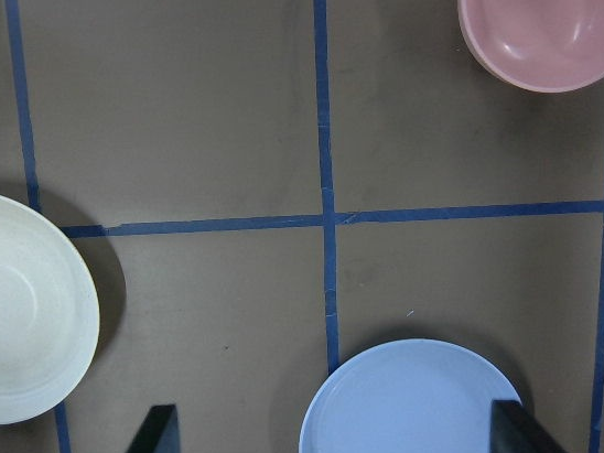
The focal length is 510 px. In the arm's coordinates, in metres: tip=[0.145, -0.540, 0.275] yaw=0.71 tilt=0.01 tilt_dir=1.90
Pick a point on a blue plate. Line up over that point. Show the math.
Blue plate: at (397, 422)
Where the gripper would land: (306, 263)
Offset right in the image ≈ 0.079 m
Offset up in the image ≈ -0.148 m
Image right, in the arm's axes = (cos(yaw), sin(yaw)) = (cos(0.71), sin(0.71)) = (0.758, 0.652)
Image up, in the arm's axes = (-sin(yaw), cos(yaw)) = (-0.652, 0.758)
Move = offset right · image right + offset up · image up = 0.079 · (0.758, 0.652) + (-0.148) · (-0.652, 0.758) = (0.156, -0.061) m
New position = tip + move = (0.145, -0.540) + (0.156, -0.061) = (0.301, -0.601) m
Distance to move = √(0.156² + (-0.061)²) = 0.168 m
Already lined up (within 0.02 m)? 0.168 ≥ 0.02, so no
